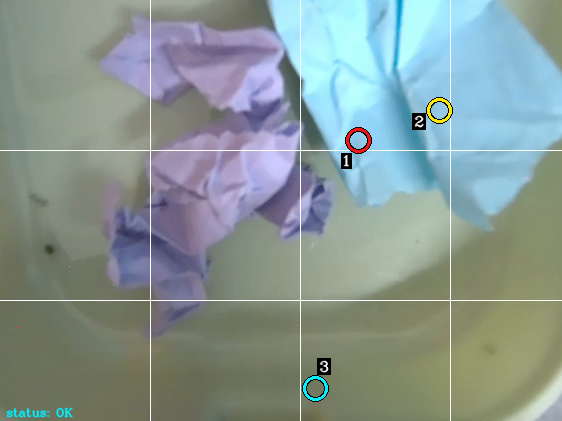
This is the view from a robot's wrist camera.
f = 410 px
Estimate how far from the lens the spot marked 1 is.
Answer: Roughly 8.1 centimetres from the viewpoint.
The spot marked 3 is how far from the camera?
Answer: Maybe 8.7 centimetres.
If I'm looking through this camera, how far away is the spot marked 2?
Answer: The spot marked 2 sits about 7.6 centimetres away.
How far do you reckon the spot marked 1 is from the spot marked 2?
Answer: Close to 1.6 centimetres.
